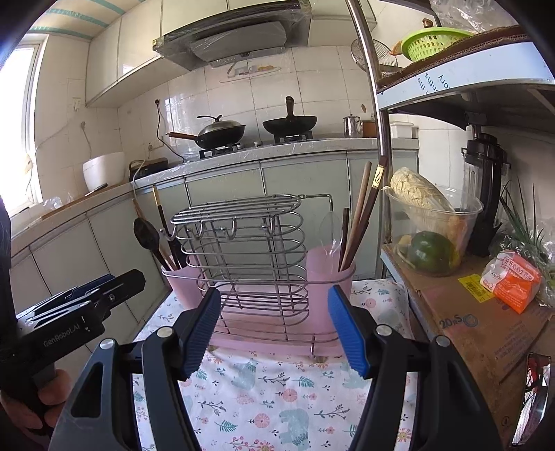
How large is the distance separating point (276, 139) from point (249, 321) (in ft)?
3.515

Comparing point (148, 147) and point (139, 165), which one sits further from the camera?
point (148, 147)

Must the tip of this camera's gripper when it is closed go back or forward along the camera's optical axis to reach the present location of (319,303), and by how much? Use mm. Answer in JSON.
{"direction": "forward", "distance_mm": 115}

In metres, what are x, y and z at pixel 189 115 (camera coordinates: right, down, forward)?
(-0.649, -0.906, 1.325)

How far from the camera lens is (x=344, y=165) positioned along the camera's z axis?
0.892 m

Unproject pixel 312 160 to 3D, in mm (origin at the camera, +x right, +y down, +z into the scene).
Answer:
(159, -336, 896)

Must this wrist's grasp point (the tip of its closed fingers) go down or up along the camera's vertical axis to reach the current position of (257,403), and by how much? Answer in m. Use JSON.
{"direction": "down", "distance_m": 0.192}

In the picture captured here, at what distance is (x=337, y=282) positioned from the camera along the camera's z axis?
220 millimetres

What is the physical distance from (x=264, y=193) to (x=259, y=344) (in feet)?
2.536

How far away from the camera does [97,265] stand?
0.732m

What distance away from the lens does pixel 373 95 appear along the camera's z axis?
0.392 m

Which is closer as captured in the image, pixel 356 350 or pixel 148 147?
pixel 356 350

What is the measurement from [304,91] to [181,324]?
1.555 m

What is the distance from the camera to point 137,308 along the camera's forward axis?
96.3cm

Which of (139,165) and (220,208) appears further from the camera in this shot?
(139,165)

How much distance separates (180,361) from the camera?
66 mm

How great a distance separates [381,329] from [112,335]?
1158mm

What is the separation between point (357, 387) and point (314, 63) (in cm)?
168.3

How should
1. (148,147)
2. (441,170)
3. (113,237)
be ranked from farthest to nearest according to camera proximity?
(148,147)
(113,237)
(441,170)

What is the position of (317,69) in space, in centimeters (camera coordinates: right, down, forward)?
(28.7, -116.6, 113.5)

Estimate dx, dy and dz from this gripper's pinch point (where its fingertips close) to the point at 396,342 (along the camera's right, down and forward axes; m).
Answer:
(0.048, 0.007, -0.060)

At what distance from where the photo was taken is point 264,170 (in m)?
0.933

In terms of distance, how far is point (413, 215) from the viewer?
16.31 inches

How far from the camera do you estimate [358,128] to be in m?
1.067

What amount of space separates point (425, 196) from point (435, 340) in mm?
427

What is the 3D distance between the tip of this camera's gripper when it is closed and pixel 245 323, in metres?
0.241

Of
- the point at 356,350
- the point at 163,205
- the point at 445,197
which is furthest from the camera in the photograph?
the point at 163,205
